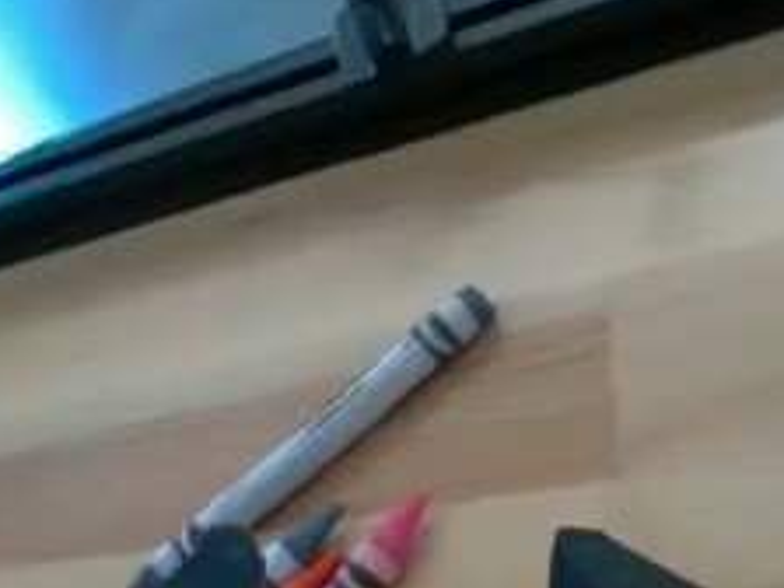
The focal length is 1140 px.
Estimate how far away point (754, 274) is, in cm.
19.8
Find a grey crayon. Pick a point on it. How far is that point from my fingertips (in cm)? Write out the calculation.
Where the fingertips would meet: pixel (424, 575), depth ≈ 10.9 cm
Grey crayon: pixel (348, 418), depth ≈ 21.7 cm
Ahead = object depth − fingertip depth = 21.7 − 10.9 = 10.8 cm
Right of the fingertips ≈ -0.4 cm
Down from the fingertips ≈ -1.2 cm
Straight-line distance = √(ahead² + right² + down²) = √(10.8² + (-0.4)² + (-1.2)²) = 10.9 cm
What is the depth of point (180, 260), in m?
0.282
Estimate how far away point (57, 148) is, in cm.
30.2
